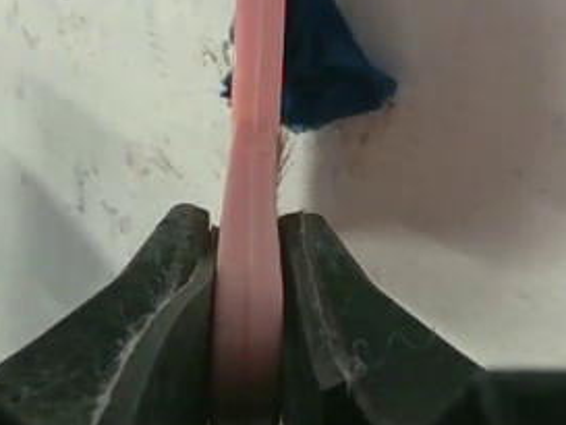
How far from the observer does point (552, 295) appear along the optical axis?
242 mm

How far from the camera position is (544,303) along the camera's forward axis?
0.244 m

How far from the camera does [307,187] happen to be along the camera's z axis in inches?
12.03

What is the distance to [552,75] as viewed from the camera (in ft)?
0.750

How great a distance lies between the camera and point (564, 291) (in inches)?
9.40

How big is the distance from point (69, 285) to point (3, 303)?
0.089m

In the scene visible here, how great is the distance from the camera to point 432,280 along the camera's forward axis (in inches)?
10.73

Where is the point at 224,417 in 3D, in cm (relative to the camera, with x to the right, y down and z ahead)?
(-0.7, 2.6, 11.8)

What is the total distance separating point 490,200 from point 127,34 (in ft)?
0.622

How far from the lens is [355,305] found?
0.326 feet

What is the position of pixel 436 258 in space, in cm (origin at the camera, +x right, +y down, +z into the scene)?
(4.5, 1.3, 26.9)

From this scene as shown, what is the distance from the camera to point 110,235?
41.3 centimetres

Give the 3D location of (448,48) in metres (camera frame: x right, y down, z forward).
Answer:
(0.047, -0.046, 0.251)

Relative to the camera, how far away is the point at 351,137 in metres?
0.287
